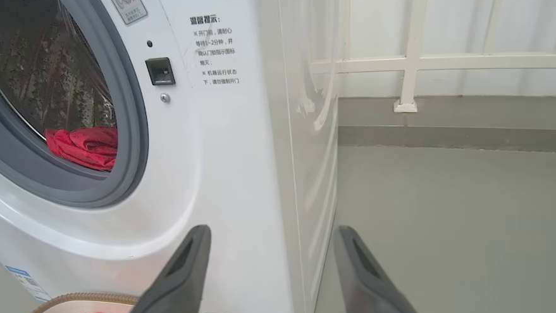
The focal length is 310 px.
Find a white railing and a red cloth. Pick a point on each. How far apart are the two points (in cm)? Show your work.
White railing: pixel (412, 63), depth ≈ 86.3 cm
Red cloth: pixel (83, 145), depth ≈ 42.2 cm
Offset across the image ≈ 73.6 cm
Depth offset = 86.3 - 42.2 = 44.1 cm
Straight-line distance = √(offset across the image² + depth offset²) = √(73.6² + 44.1²) = 85.8 cm
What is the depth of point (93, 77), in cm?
57.9
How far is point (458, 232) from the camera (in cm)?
63.9
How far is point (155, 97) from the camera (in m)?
0.27
